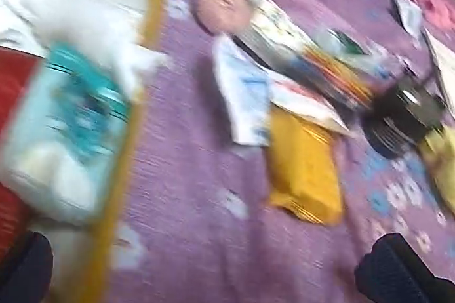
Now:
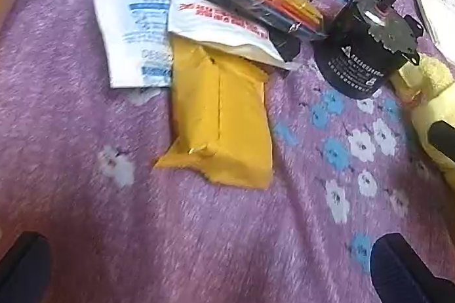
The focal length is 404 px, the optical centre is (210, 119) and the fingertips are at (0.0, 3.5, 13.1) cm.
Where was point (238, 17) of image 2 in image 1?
[311, 92]
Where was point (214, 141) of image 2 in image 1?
[307, 189]
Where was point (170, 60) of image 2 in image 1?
[269, 125]
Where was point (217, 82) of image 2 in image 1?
[305, 144]
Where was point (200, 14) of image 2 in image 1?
[288, 89]
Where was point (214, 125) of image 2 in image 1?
[306, 177]
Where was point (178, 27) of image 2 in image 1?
[277, 100]
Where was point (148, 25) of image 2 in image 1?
[256, 96]
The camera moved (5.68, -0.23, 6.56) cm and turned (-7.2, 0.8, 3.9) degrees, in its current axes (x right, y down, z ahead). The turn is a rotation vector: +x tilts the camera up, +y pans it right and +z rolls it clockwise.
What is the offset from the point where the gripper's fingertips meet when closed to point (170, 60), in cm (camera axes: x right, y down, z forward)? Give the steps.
In image 1: (269, 125)
Lens distortion: small
With the camera's turn undone = (269, 125) rotated by (7.2, -0.8, -3.9) degrees = (262, 70)
Shift in x = 262 - 170 = 92 px
Pixels from centre = 262 - 210 = 52 px
Depth = (focal length · move right - pixels from centre · move ahead) / shift = (404 · 5.68 - 52 · 6.56) / 92 = (2294.72 - 341.12) / 92 = 1953.6 / 92 = 21.2 cm
Right of the camera = (x - centre x) · depth / focal length = (170 - 210) · 21.2 / 404 = -2.1 cm
Down from the camera = (y - centre y) · depth / focal length = (60 - 119) · 21.2 / 404 = -3.1 cm
From the fingertips = (right, down, depth) - fingertips = (-2.1, -3.1, 21.2) - (0.0, 3.5, 13.1) = (-2.1, -6.6, 8.1) cm
Between the fingers? no
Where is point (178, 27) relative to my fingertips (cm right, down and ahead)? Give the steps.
In image 1: (277, 100)
Lens distortion: small
With the camera's turn undone = (277, 100) rotated by (7.2, -0.8, -3.9) degrees = (269, 44)
Shift in x = 269 - 178 = 91 px
Pixels from centre = 269 - 210 = 59 px
Depth = (focal length · move right - pixels from centre · move ahead) / shift = (404 · 5.68 - 59 · 6.56) / 91 = (2294.72 - 387.04) / 91 = 1907.68 / 91 = 21.0 cm
Right of the camera = (x - centre x) · depth / focal length = (178 - 210) · 21.0 / 404 = -1.7 cm
Down from the camera = (y - centre y) · depth / focal length = (27 - 119) · 21.0 / 404 = -4.8 cm
From the fingertips = (right, down, depth) - fingertips = (-1.7, -4.8, 21.0) - (0.0, 3.5, 13.1) = (-1.7, -8.3, 7.9) cm
Between the fingers? no
